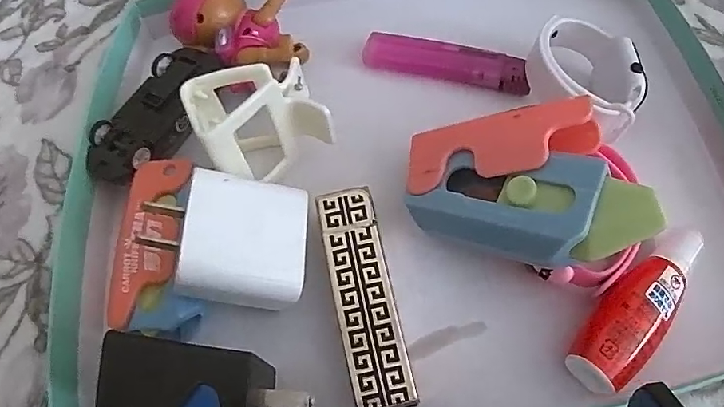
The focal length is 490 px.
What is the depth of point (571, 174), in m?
0.15
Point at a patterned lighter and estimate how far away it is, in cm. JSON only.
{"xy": [366, 301], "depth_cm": 16.2}
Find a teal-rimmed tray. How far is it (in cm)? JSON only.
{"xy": [722, 93], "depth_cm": 19.4}
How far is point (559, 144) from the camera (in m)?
0.16
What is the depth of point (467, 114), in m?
0.21
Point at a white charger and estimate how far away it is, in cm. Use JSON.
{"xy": [243, 249], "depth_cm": 14.9}
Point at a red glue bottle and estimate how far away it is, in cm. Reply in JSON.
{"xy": [630, 317], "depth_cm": 15.5}
